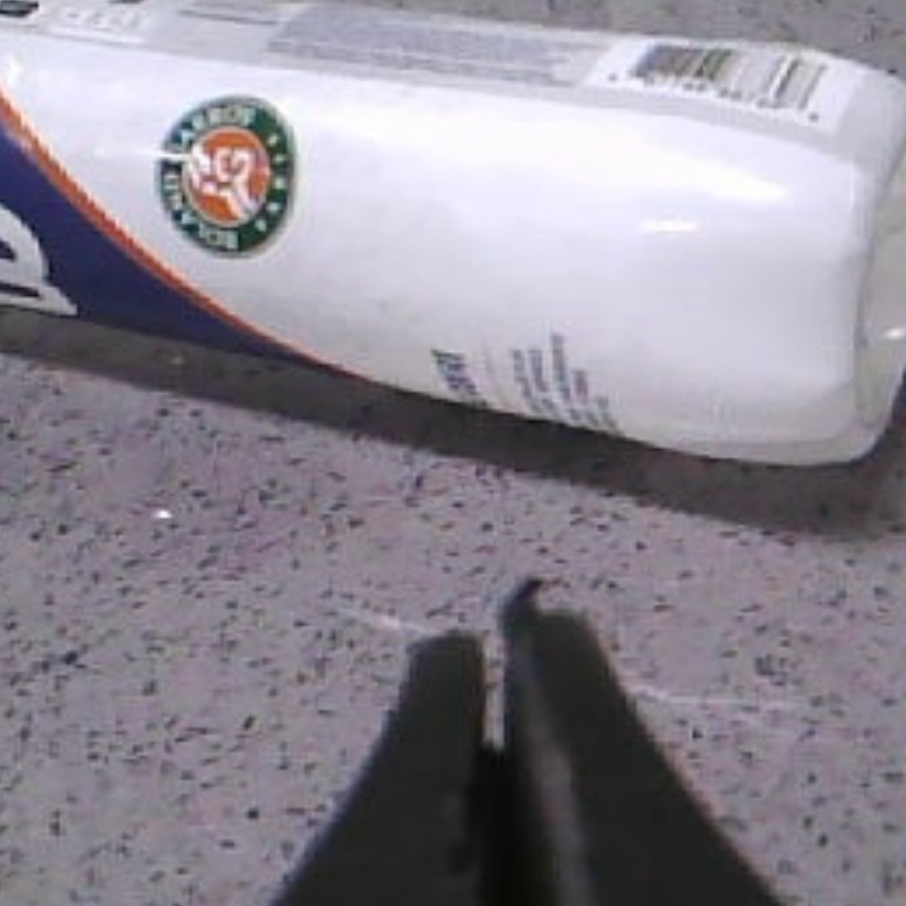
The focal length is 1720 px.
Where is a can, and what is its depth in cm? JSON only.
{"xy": [638, 236], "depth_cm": 28.3}
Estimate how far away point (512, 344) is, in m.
0.30
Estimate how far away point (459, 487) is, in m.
0.32
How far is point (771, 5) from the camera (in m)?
0.47
